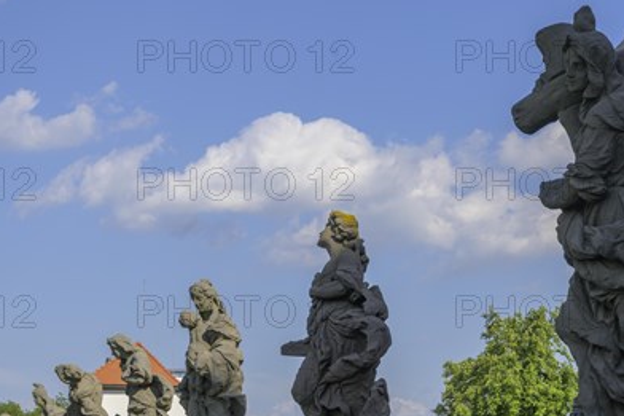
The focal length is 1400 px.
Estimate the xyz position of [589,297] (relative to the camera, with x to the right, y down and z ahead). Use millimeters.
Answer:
(1635, 525, 8266)

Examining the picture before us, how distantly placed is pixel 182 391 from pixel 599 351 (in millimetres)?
10185

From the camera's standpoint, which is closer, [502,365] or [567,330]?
[567,330]

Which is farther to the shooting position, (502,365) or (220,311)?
(502,365)

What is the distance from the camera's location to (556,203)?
844 centimetres

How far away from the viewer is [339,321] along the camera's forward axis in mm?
12413

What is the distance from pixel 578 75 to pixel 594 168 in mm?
630

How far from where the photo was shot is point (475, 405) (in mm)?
48302

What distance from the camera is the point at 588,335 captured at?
8.21m

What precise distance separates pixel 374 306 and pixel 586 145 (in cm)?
443

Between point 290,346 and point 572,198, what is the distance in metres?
5.04

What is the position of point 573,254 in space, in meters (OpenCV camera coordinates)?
(1.53, 0.27, 8.23)

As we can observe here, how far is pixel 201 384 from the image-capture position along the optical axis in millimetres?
17329

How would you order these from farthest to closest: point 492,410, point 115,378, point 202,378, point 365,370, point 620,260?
point 115,378 > point 492,410 > point 202,378 > point 365,370 > point 620,260

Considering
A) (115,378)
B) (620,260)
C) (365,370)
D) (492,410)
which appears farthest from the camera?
(115,378)

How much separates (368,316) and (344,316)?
0.22 meters

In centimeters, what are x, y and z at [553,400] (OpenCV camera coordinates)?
(812, 648, 4718)

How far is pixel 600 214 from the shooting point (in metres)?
8.27

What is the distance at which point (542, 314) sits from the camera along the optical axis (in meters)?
49.5

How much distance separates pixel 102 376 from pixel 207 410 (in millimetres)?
61063

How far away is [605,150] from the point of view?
8249 mm

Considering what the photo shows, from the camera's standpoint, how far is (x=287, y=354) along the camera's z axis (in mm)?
12894

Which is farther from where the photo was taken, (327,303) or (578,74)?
(327,303)
